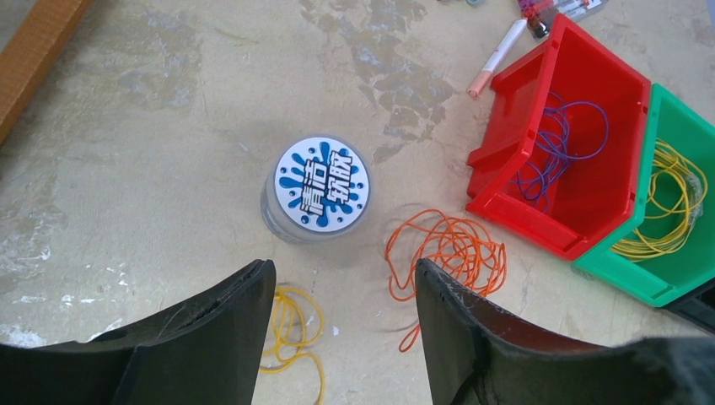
(1) Range to the red bin seen at x=569, y=67?
Solution: 34.0 cm.
(2) Depth of the round printed lid seen at x=321, y=172 from the viewer?
Solution: 22.0 cm.
(3) What's the minimum gripper opening that fits around the round printed lid seen at x=321, y=172?
Solution: 5.8 cm.
(4) Tell me how wide the red bin seen at x=569, y=67 is.
Solution: 13.8 cm.
(5) camera to the green bin seen at x=658, y=278 distance pls
Solution: 34.4 cm.
(6) Q: distance between the round printed lid seen at x=321, y=172 and the green bin seen at x=658, y=278?
Solution: 34.5 cm.
